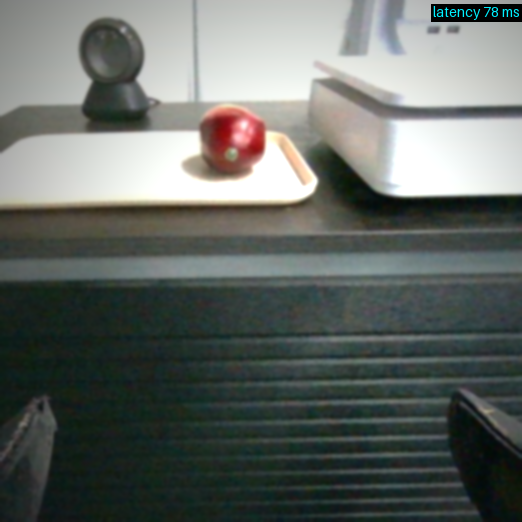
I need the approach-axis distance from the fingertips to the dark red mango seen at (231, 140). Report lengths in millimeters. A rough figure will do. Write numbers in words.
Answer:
Three hundred sixty-three millimetres.
